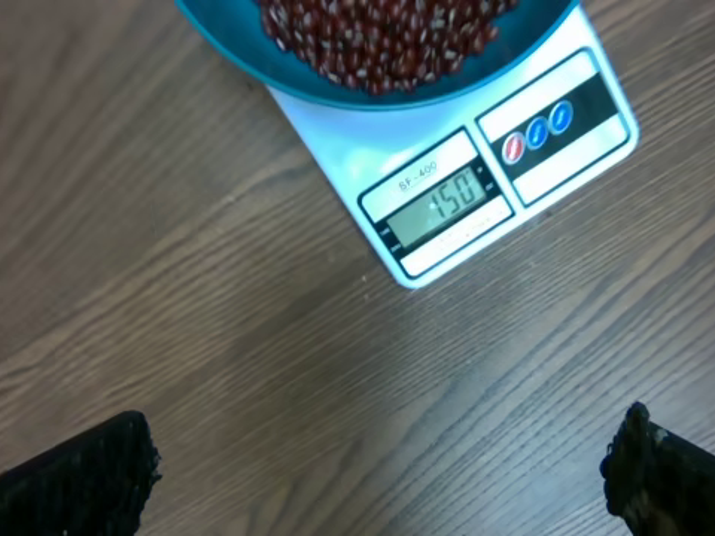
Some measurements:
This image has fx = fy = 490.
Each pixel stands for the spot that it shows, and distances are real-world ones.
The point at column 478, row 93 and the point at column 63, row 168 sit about 0.24 m from each other.
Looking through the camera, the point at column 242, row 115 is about 0.27 m away.
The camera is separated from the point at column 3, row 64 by 0.28 m.
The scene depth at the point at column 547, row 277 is 0.28 m.
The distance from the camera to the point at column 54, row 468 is 0.07 m.
